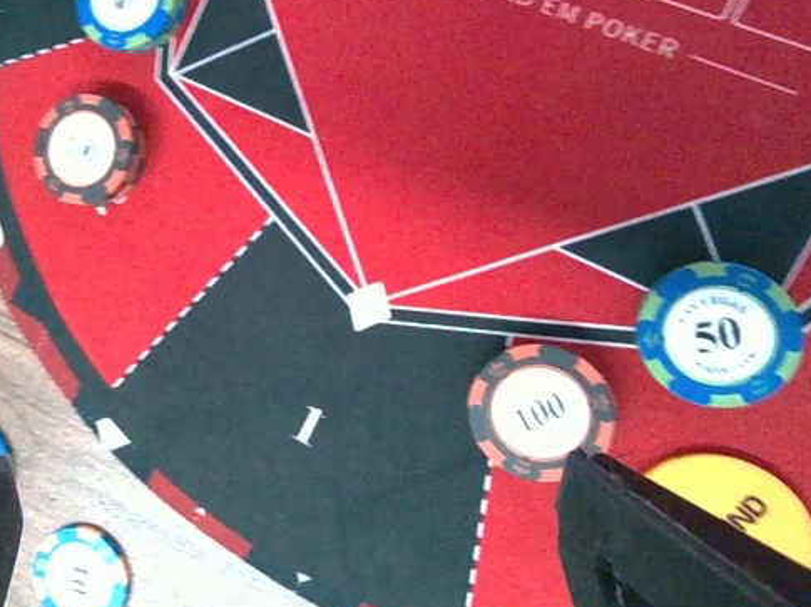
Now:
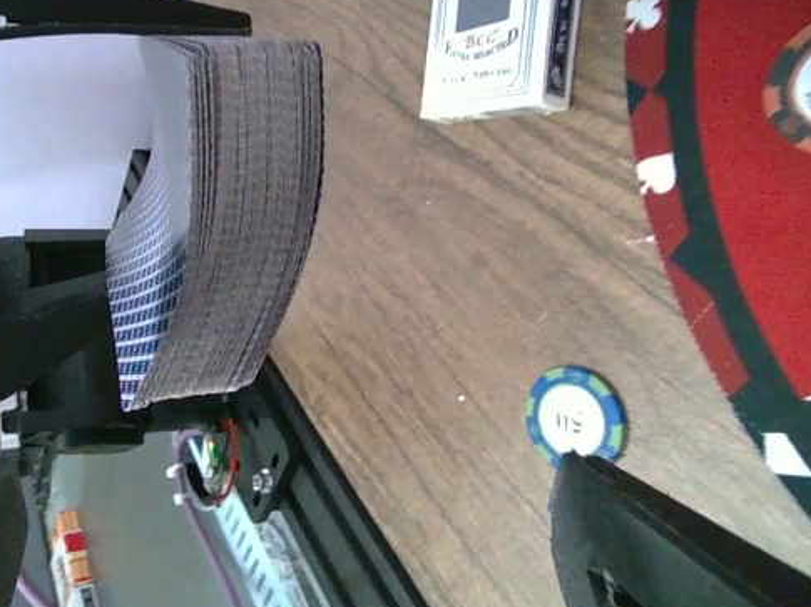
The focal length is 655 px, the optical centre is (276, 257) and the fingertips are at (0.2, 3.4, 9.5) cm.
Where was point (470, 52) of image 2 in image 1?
out of view
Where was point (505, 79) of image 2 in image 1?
out of view
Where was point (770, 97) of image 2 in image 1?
[38, 165]
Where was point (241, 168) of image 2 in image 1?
out of view
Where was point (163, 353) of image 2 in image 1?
out of view
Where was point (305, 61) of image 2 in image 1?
out of view
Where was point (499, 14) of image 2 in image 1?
out of view
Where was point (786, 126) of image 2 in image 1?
[52, 185]
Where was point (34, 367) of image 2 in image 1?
out of view
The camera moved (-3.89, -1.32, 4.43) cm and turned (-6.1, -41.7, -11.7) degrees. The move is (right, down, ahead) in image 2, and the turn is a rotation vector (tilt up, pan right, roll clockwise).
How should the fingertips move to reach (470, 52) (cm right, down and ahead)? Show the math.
In image 1: out of view, so can't triangulate
Depth by eye: about 27.6 cm
Right of the camera = (x - centre x) * depth / focal length = (470 - 276) * 27.6 / 655 = 8.2 cm
Down from the camera = (y - centre y) * depth / focal length = (52 - 257) * 27.6 / 655 = -8.6 cm
Offset = (right, down, depth) - fingertips = (8.2, -8.6, 27.6) - (0.2, 3.4, 9.5) = (8.0, -12.0, 18.1) cm
Would closing now pinch that exact spot? no
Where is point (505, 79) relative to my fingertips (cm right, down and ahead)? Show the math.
In image 1: out of view, so can't triangulate
Depth by eye: about 26.0 cm
Right of the camera = (x - centre x) * depth / focal length = (505 - 276) * 26.0 / 655 = 9.1 cm
Down from the camera = (y - centre y) * depth / focal length = (79 - 257) * 26.0 / 655 = -7.1 cm
Offset = (right, down, depth) - fingertips = (9.1, -7.1, 26.0) - (0.2, 3.4, 9.5) = (8.9, -10.5, 16.5) cm
Would closing now pinch that exact spot? no
